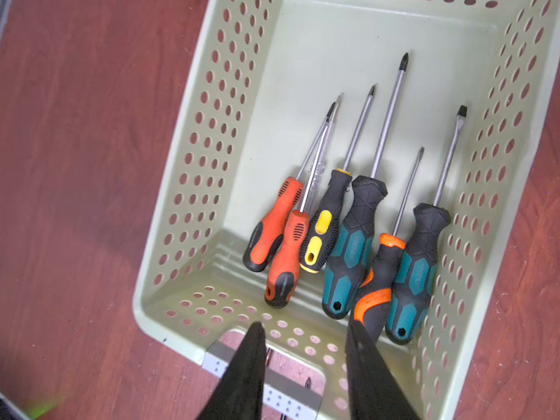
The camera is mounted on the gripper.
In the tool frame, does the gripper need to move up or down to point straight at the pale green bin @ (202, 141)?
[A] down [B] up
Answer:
B
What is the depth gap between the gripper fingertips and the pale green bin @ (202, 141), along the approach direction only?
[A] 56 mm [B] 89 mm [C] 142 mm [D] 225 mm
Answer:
C
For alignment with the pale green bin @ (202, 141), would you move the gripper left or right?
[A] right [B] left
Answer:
B
